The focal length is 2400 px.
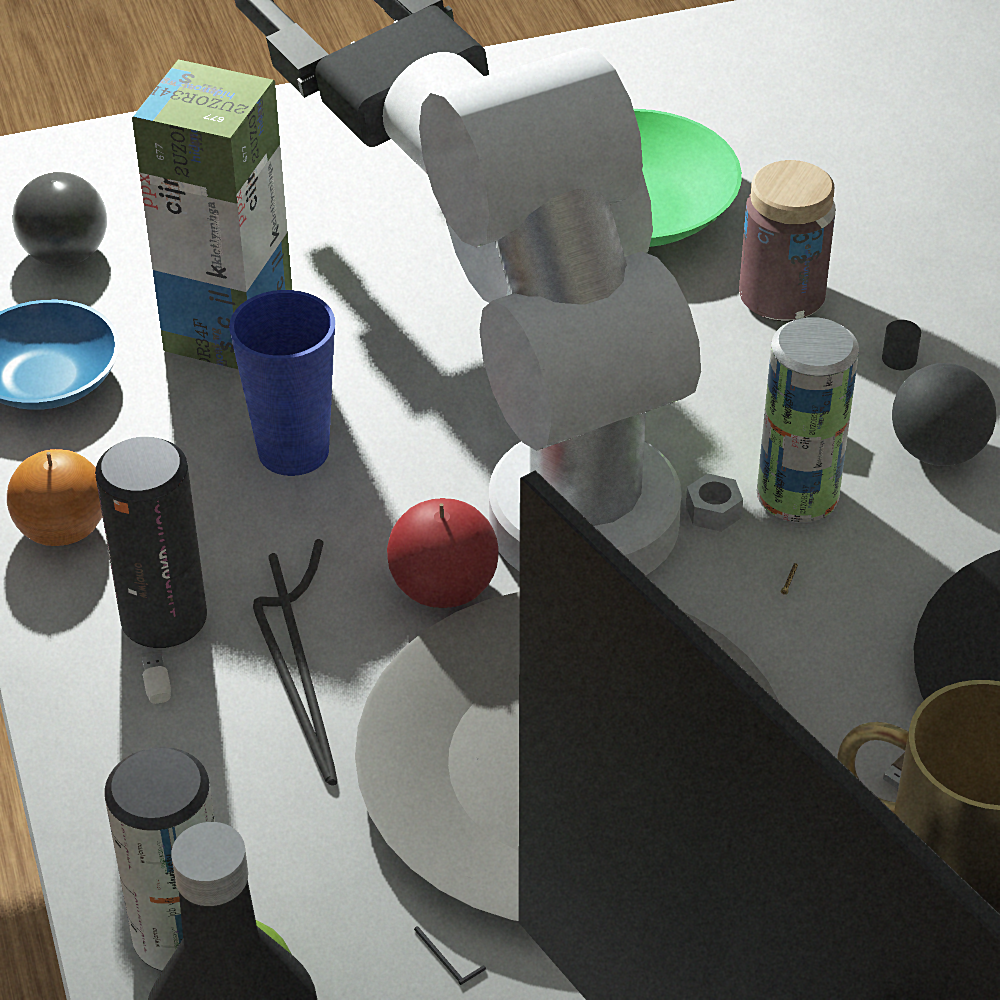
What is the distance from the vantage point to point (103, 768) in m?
1.394

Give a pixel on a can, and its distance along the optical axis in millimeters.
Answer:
(152, 541), 1390 millimeters

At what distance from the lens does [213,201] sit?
1.540 metres

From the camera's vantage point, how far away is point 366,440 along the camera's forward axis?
159.0cm

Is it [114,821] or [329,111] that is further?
[329,111]

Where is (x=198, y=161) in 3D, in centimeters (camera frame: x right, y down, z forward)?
(-19.1, -21.5, 152.1)

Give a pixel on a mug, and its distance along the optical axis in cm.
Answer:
[961,765], 134.5 cm

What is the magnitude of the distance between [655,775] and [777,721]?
0.390 feet

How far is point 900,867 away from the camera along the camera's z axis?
0.871 m

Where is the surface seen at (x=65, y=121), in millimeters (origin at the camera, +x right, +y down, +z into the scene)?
(-538, -469, 2972)

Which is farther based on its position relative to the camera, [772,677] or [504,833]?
[772,677]

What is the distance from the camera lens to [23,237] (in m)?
1.685

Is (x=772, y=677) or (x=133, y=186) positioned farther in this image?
(x=133, y=186)

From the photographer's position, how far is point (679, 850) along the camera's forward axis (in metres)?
1.024

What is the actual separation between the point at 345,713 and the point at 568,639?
418 mm

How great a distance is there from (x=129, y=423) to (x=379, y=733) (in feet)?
1.090

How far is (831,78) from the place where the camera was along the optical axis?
188.2cm

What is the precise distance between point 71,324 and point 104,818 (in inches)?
16.58

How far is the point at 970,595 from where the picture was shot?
4.827 feet
